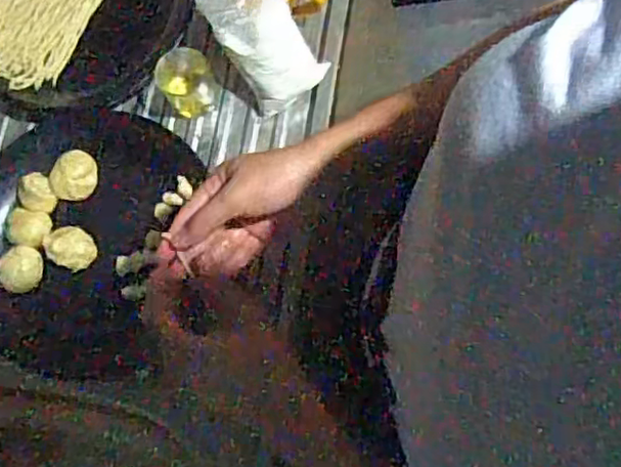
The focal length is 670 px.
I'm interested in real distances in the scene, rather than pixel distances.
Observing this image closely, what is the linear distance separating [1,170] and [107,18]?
198mm

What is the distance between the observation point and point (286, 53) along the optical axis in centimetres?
61.9

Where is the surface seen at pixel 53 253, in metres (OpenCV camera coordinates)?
(-0.243, 0.018, 0.617)

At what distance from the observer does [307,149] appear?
462 millimetres

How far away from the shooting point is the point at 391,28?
27.12 inches

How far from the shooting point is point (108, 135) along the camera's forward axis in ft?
2.098

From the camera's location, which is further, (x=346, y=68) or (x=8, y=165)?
(x=346, y=68)

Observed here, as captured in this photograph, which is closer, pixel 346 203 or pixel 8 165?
pixel 346 203

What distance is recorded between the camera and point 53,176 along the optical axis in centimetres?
63.2

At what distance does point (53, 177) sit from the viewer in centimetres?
63.2

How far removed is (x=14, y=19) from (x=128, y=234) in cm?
26.9

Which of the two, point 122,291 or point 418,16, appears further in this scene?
point 418,16

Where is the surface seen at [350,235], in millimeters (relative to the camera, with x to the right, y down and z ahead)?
(26, 0, 457)

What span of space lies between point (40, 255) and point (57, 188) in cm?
6.6

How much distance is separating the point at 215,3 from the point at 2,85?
246 millimetres

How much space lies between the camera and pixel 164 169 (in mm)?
636

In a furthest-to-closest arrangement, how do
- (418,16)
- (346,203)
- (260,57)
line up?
1. (418,16)
2. (260,57)
3. (346,203)

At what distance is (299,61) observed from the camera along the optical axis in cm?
62.8

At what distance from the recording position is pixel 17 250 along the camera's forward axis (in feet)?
1.999

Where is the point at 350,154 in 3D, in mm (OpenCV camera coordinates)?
(26, -54, 451)

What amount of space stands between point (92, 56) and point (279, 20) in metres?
0.216

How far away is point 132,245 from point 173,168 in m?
0.083

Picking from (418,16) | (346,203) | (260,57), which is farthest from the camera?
(418,16)
